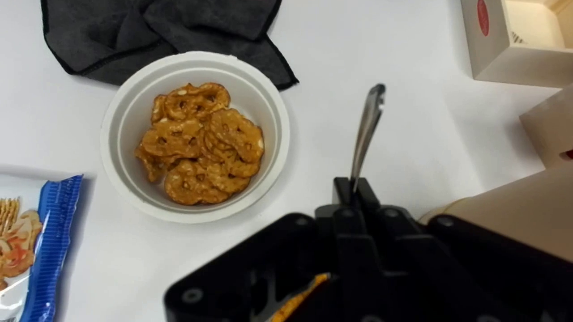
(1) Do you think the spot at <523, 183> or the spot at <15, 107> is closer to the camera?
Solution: the spot at <523, 183>
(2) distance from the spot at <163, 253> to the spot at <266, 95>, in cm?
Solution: 17.1 cm
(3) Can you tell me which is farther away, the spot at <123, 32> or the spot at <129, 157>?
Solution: the spot at <123, 32>
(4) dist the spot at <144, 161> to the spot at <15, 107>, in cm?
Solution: 16.2 cm
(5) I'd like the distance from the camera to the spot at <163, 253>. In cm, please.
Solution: 29.8 cm
